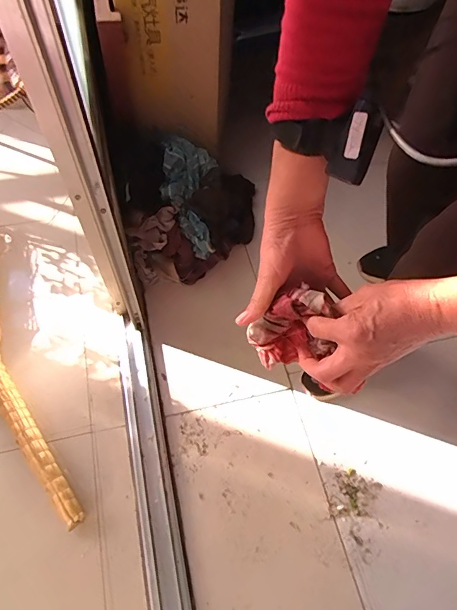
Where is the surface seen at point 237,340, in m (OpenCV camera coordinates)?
(0.022, 0.090, 1.040)

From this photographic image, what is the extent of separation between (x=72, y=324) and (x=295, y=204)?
0.692 m

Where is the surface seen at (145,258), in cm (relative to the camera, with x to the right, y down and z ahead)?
(-20.5, -11.5, 99.9)

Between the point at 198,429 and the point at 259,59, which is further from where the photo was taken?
the point at 259,59

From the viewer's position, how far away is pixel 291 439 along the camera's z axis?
33.16 inches

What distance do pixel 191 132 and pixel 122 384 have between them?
608 millimetres

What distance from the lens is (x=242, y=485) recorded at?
2.599ft

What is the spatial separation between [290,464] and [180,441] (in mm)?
227

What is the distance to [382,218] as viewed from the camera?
1.067 meters

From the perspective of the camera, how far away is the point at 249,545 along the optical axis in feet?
2.444

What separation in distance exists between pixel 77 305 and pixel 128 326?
0.143 metres

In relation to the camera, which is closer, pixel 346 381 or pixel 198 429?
pixel 346 381

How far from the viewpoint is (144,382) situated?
86.9 cm

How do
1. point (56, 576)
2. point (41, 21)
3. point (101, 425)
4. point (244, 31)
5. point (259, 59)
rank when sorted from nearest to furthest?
point (41, 21), point (56, 576), point (101, 425), point (244, 31), point (259, 59)

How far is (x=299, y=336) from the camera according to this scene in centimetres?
45.9

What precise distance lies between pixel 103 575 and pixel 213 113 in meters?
0.975

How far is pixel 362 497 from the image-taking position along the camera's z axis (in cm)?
79.9

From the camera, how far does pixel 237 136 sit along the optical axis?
52.39 inches

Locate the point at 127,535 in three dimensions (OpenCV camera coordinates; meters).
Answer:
(-0.185, 0.425, 0.744)

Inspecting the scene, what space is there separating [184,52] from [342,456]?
89.5 cm

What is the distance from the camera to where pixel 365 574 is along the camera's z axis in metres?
0.737

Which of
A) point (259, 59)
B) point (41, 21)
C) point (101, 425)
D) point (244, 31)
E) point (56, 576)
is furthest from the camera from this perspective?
point (259, 59)
